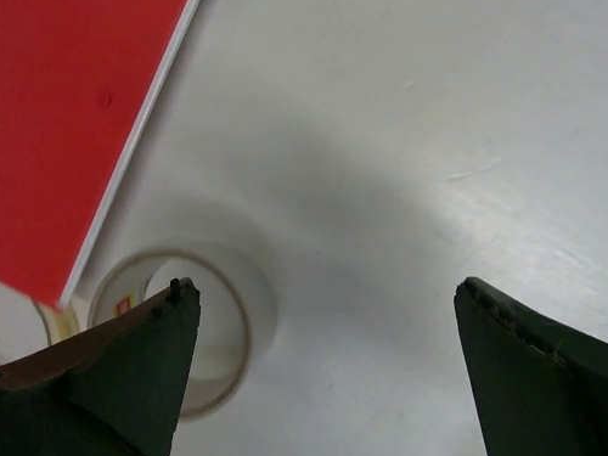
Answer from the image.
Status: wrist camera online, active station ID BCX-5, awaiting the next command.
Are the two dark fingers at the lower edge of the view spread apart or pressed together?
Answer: The two dark fingers are spread apart.
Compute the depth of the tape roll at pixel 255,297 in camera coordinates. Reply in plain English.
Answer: The tape roll at pixel 255,297 lies at roughly 268 millimetres from the camera.
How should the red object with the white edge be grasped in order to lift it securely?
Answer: It should be grasped firmly by opposite edges and kept level while it is lifted.
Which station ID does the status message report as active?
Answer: The active station ID is BCX-5.
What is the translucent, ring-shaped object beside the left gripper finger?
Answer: A roll of tape.
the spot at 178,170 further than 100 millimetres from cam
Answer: yes
